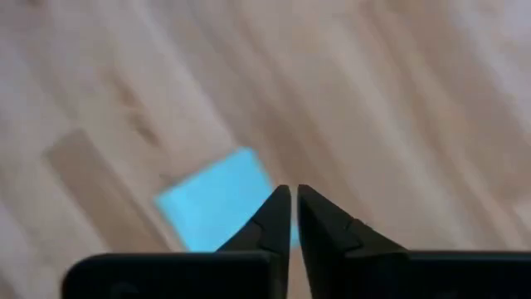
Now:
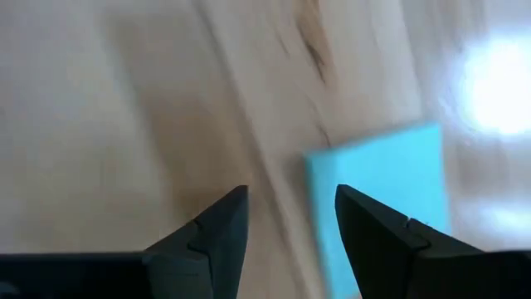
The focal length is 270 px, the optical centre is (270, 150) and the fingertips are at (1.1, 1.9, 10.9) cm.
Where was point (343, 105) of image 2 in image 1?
[175, 157]
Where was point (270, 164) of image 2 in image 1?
[140, 204]
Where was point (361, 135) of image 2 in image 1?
[196, 170]
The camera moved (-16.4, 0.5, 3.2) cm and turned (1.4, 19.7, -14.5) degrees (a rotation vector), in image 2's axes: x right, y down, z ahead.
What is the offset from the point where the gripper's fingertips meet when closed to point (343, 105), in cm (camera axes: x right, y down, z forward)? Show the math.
Match in image 1: (175, 157)
Lens distortion: small
With the camera's turn undone = (175, 157) rotated by (-1.4, -19.7, 14.5) degrees = (53, 123)
Disparity in x = 53 − 343 = -290 px
Pixels from centre = 53 − 270 = -217 px
Depth = (focal length × move right − pixels from centre × move ahead) ÷ disparity = (270 × (-16.4) − (-217) × 3.2) ÷ (-290) = (-4428 − (-694.4)) ÷ (-290) = -3733.6 ÷ (-290) = 12.9 cm
Right of the camera = (x − centre x) × depth ÷ focal length = (343 − 270) × 12.9 ÷ 270 = 3.5 cm
Down from the camera = (y − centre y) × depth ÷ focal length = (105 − 150) × 12.9 ÷ 270 = -2.1 cm
From the fingertips = (right, down, depth) − fingertips = (3.5, -2.1, 12.9) − (1.1, 1.9, 10.9) = (2.4, -4.0, 2.0) cm
Is that point where the fingertips would close? no
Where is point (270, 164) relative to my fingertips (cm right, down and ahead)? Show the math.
Match in image 1: (140, 204)
Lens distortion: small
With the camera's turn undone = (140, 204) rotated by (-1.4, -19.7, 14.5) degrees = (-19, 169)
Disparity in x = -19 − 270 = -289 px
Pixels from centre = -19 − 270 = -289 px
Depth = (focal length × move right − pixels from centre × move ahead) ÷ disparity = (270 × (-16.4) − (-289) × 3.2) ÷ (-289) = (-4428 − (-924.8)) ÷ (-289) = -3503.2 ÷ (-289) = 12.1 cm
Right of the camera = (x − centre x) × depth ÷ focal length = (270 − 270) × 12.1 ÷ 270 = 0.0 cm
Down from the camera = (y − centre y) × depth ÷ focal length = (164 − 150) × 12.1 ÷ 270 = 0.6 cm
From the fingertips = (right, down, depth) − fingertips = (0.0, 0.6, 12.1) − (1.1, 1.9, 10.9) = (-1.1, -1.3, 1.2) cm
Is that point where the fingertips would close? no
